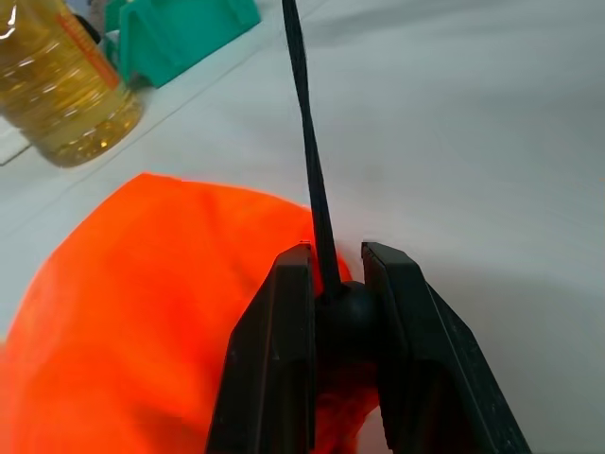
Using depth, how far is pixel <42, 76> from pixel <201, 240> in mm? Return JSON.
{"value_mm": 273}
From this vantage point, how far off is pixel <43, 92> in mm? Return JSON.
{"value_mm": 292}
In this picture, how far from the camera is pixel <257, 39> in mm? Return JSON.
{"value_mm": 376}
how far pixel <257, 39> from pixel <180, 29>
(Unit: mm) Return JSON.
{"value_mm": 79}
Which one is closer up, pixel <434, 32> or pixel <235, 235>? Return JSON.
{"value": "pixel <235, 235>"}
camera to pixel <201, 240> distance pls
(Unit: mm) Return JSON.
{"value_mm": 114}
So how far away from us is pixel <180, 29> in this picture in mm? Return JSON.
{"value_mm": 372}
